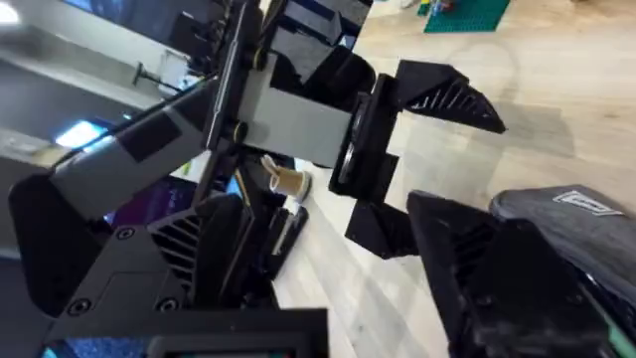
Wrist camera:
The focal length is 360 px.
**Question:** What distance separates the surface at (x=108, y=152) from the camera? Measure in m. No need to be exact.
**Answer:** approximately 0.33 m

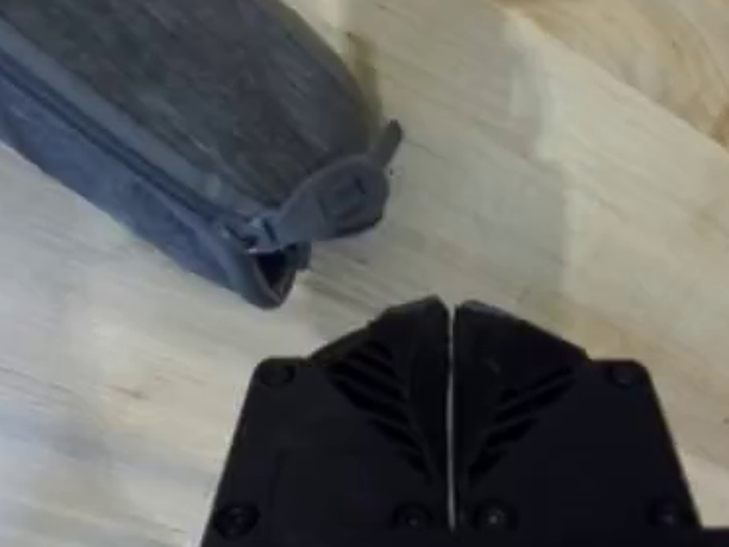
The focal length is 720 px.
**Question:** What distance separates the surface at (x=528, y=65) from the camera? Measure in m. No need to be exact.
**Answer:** approximately 0.27 m

